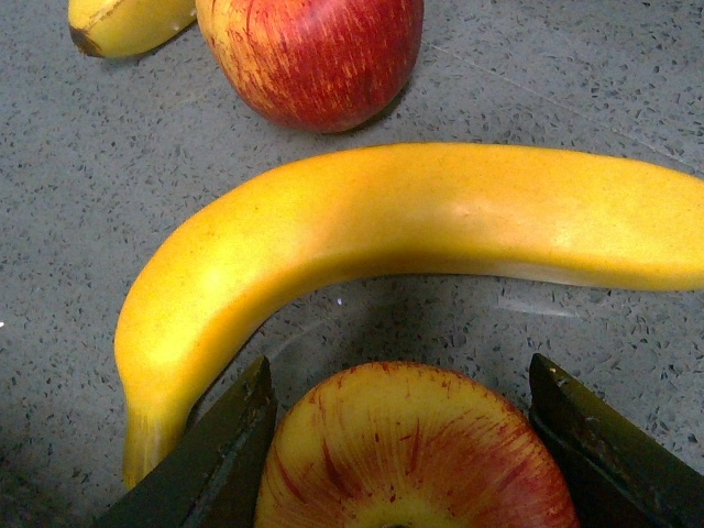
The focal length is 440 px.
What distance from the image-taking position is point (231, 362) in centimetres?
14.8

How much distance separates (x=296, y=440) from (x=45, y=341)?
13.9cm

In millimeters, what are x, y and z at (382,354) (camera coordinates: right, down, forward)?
(10, 27, 142)

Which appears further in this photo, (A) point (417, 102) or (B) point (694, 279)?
(A) point (417, 102)

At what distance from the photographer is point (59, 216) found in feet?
0.601

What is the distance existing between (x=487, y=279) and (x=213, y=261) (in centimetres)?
8.6

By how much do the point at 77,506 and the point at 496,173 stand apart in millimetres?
167

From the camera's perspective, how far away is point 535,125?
15.8 centimetres

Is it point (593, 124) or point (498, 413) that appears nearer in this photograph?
point (498, 413)

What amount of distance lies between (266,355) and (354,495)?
0.084 meters

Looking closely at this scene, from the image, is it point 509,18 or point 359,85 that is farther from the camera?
point 509,18

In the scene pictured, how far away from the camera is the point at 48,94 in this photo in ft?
0.682

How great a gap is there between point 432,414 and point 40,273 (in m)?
0.175

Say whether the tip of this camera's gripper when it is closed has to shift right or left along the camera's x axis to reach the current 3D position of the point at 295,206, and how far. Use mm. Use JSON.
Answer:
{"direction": "left", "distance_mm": 25}

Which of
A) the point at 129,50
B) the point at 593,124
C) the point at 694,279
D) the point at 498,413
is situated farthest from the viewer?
the point at 129,50

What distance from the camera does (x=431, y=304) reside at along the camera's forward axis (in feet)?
0.474

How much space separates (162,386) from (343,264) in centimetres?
6.3

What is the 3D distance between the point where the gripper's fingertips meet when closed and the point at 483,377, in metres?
0.048

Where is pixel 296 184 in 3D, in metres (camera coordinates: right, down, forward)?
(-0.016, -0.025, 0.125)

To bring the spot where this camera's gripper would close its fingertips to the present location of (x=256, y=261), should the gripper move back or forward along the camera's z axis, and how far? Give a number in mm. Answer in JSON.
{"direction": "forward", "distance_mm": 23}

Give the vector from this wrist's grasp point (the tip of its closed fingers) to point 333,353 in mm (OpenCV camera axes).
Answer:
(-15, 6, 44)

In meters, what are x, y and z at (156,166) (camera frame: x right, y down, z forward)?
(-0.081, -0.044, 0.183)

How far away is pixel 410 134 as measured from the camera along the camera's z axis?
0.543 feet

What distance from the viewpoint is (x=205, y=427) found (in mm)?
72

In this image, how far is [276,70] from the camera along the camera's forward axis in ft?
0.402

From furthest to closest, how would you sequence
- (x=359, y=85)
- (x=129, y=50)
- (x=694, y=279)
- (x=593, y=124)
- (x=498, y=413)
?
(x=129, y=50)
(x=593, y=124)
(x=359, y=85)
(x=694, y=279)
(x=498, y=413)

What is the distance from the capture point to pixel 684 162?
0.473 ft
